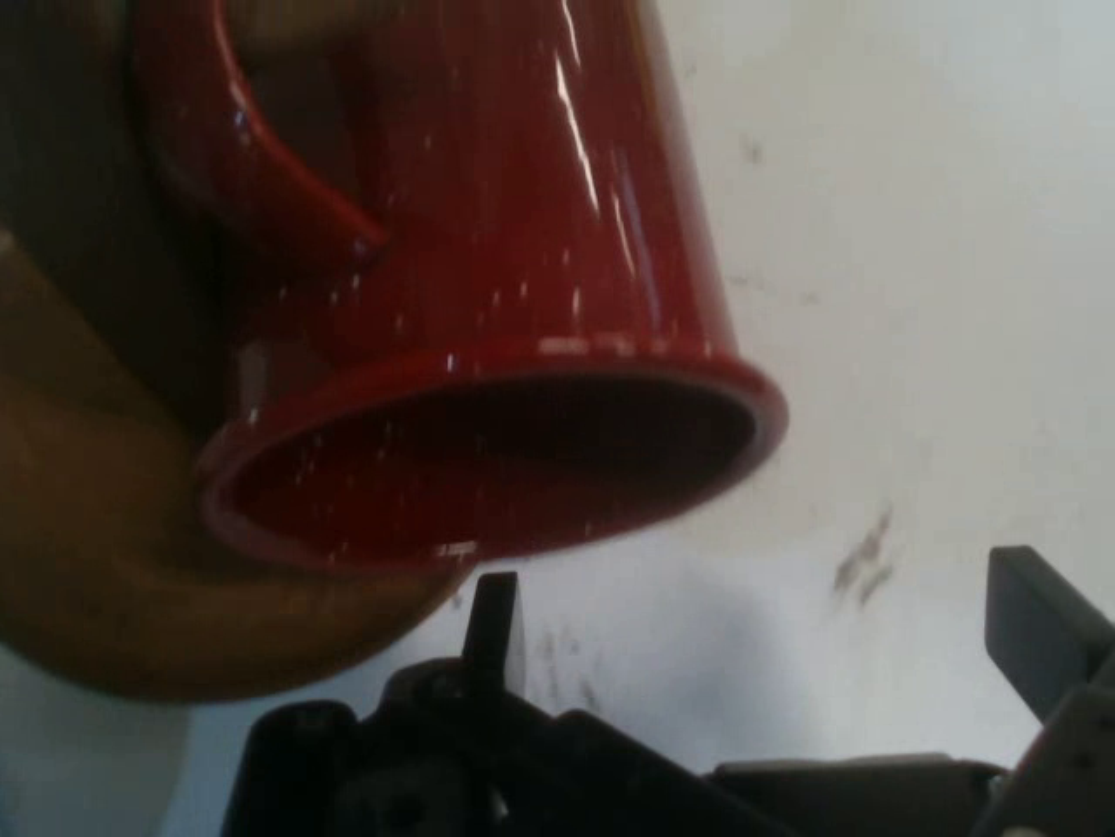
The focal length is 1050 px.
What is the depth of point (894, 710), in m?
0.257
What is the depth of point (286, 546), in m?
0.196
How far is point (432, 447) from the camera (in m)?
0.225
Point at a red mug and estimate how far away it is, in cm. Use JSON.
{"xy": [485, 365], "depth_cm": 13.5}
